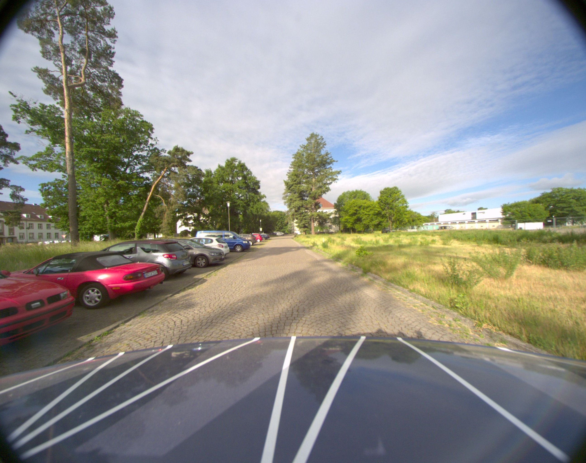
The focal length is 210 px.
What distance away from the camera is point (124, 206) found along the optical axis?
3692cm

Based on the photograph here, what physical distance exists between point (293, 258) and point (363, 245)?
791 cm

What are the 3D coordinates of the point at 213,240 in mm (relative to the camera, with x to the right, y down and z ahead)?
(-5171, 443, 13138)

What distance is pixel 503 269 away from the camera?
22.1 feet

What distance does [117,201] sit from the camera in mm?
38771

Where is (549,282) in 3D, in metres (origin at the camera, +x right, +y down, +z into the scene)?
(6.96, 1.32, 5.62)

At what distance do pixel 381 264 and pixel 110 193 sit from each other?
45641mm

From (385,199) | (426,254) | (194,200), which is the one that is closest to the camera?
(426,254)

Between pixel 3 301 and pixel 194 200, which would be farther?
pixel 194 200

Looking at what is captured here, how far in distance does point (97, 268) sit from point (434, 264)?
455 inches

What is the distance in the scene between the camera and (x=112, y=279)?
4.65 metres

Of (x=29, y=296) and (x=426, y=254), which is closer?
(x=29, y=296)

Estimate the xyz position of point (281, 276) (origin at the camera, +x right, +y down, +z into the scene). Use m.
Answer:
(-0.46, 1.60, 7.68)

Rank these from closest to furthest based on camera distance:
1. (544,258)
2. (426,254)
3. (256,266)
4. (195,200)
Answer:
(544,258), (256,266), (426,254), (195,200)

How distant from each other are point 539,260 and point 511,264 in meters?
2.64

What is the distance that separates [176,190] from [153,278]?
133 ft

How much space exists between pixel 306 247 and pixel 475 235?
15378 millimetres

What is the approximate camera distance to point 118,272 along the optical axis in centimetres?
511

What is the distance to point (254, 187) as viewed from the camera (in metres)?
72.7

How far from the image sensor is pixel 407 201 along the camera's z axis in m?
47.3

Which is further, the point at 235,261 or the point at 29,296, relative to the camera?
the point at 235,261

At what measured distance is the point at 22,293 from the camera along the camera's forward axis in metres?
3.45

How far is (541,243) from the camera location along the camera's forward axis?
42.1 feet
